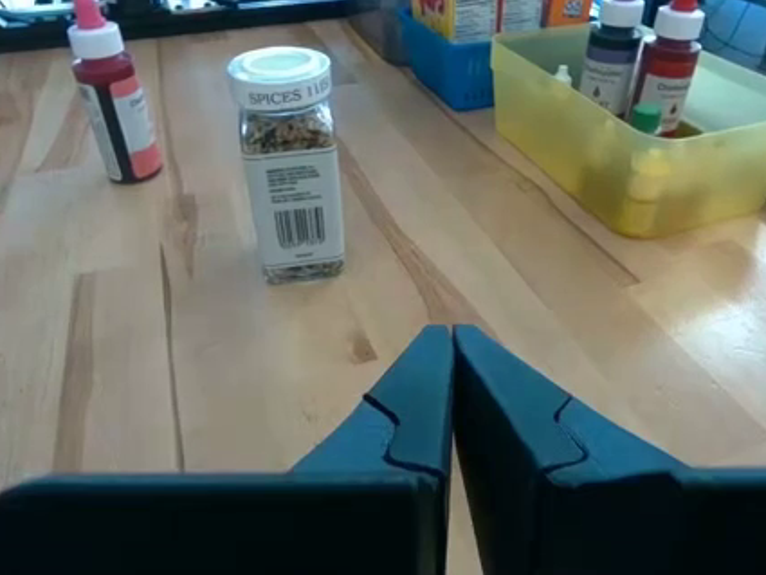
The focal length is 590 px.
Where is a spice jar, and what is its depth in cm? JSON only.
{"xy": [278, 76], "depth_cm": 24.2}
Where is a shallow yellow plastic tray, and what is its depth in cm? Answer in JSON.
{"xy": [658, 186], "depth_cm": 30.9}
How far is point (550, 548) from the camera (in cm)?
6.1
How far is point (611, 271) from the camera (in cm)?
31.2
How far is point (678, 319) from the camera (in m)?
0.283
